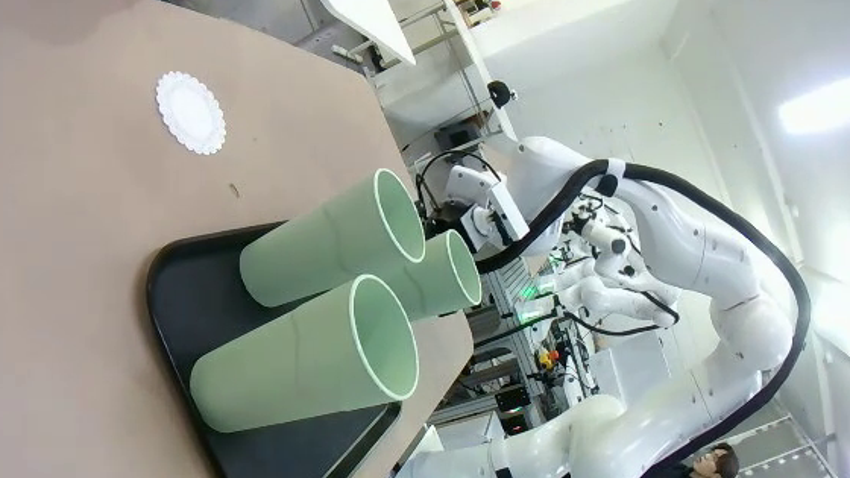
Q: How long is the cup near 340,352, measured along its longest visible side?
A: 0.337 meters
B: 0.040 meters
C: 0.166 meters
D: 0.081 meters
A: C
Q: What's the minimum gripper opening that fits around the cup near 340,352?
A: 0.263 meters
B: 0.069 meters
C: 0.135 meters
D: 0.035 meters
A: B
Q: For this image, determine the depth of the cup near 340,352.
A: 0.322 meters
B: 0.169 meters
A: A
